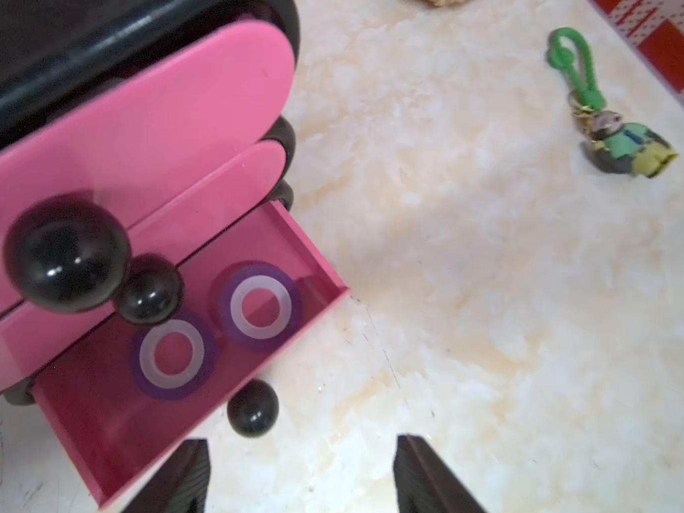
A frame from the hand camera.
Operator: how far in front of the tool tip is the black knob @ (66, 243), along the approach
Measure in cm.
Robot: Roughly 1.4 cm.
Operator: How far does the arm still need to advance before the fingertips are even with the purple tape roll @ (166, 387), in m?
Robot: Looks like 0.092 m.
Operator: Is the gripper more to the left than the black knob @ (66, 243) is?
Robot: No
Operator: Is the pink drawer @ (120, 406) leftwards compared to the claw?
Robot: Yes
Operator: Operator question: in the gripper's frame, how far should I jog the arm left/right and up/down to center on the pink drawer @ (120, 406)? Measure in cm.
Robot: In the end effector's frame, pointing the fingers straight at the pink drawer @ (120, 406) calls for a shift of 11.0 cm to the left and 7.9 cm down.
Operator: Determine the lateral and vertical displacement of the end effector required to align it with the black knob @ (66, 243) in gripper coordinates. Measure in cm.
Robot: The alignment correction needed for the black knob @ (66, 243) in the gripper's own frame is 5.7 cm to the left and 5.5 cm up.
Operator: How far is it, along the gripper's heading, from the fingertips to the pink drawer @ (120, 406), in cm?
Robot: Close to 8.6 cm.
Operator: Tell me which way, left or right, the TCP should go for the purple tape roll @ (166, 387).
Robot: Going by the photo, left.
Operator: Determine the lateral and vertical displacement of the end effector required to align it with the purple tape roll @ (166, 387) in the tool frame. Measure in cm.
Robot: Move 8.2 cm to the left and 7.1 cm down.
